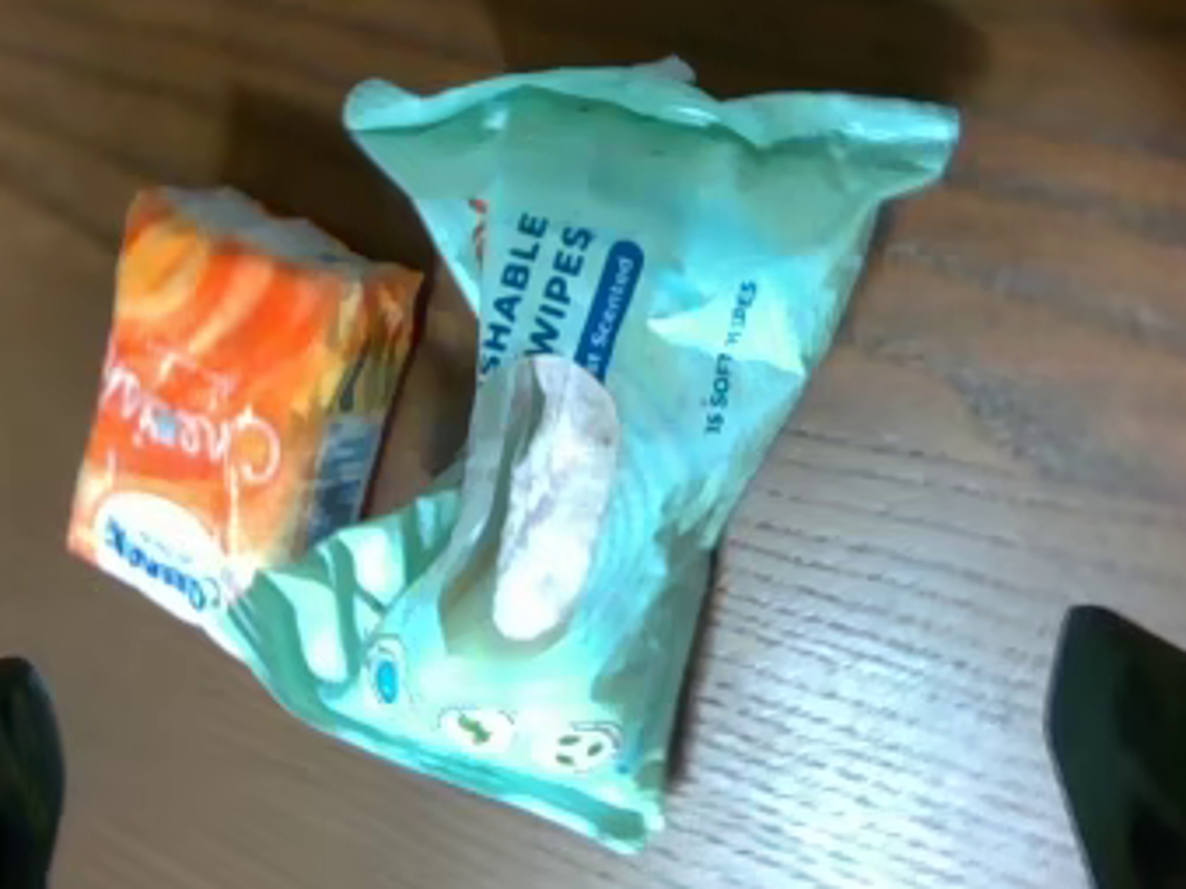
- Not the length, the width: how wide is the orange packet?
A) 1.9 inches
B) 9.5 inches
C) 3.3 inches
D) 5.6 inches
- A) 1.9 inches
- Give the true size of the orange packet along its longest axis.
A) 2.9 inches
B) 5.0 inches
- A) 2.9 inches
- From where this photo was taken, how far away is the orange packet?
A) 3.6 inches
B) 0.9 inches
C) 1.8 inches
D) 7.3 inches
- D) 7.3 inches
